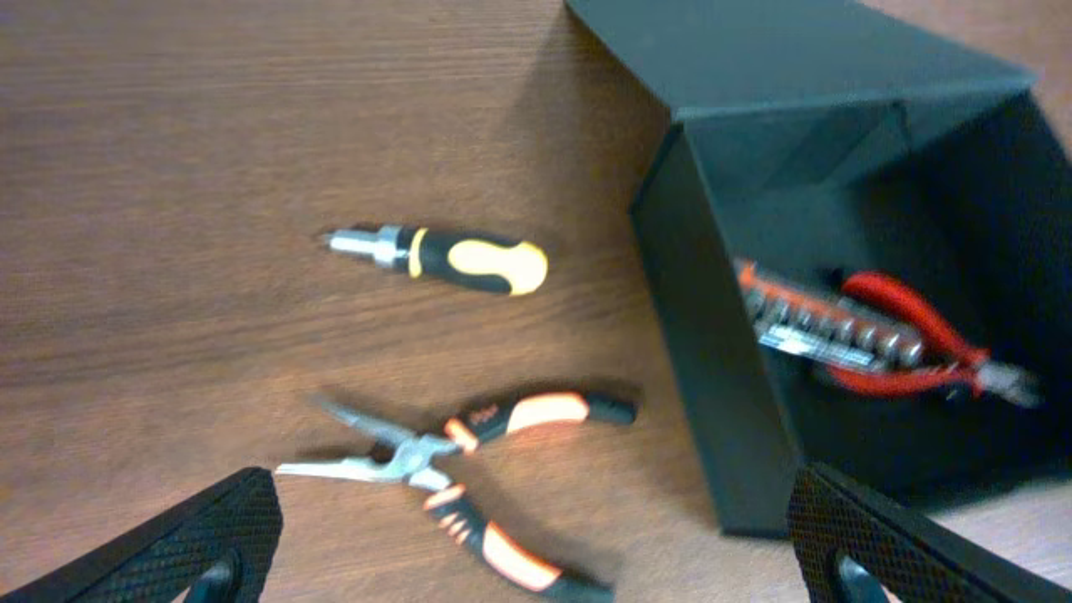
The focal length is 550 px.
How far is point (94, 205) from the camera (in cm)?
28.6
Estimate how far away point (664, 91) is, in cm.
25.5
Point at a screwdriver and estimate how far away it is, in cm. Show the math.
Position in the image: (486, 262)
Endpoints: (325, 235), (547, 272)
Span in pixels = √((547 − 325)² + (272 − 235)²) = 225 px
True span ≈ 11.7 cm
Depth = focal length × true span ÷ span in pixels = 550 × 11.7 ÷ 225 = 28.6 cm
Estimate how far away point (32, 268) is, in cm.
27.1
